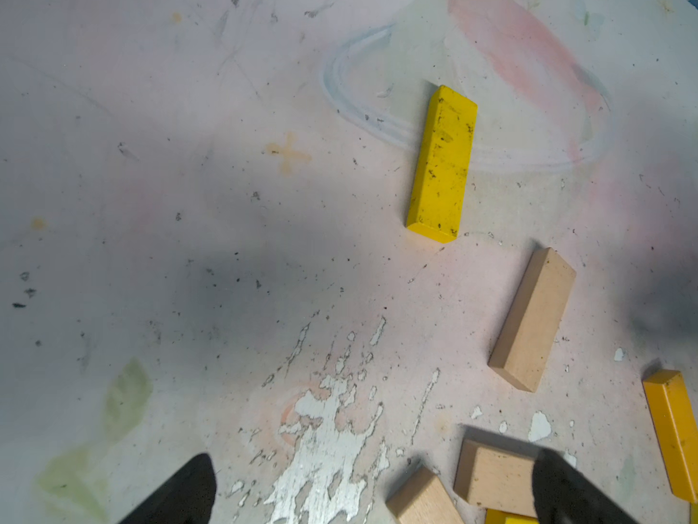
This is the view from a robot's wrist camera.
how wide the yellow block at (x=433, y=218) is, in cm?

3.3

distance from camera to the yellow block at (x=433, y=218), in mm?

194

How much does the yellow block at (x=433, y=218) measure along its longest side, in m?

0.095

